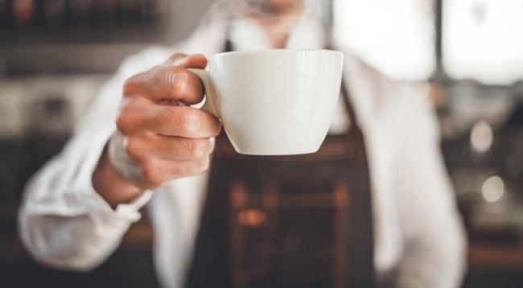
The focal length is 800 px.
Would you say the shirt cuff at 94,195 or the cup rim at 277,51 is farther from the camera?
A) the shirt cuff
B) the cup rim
A
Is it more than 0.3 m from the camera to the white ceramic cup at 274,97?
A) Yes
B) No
A
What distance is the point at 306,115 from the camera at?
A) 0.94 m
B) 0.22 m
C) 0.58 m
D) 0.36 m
C
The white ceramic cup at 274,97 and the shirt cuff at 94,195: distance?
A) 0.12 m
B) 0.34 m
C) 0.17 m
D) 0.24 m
D
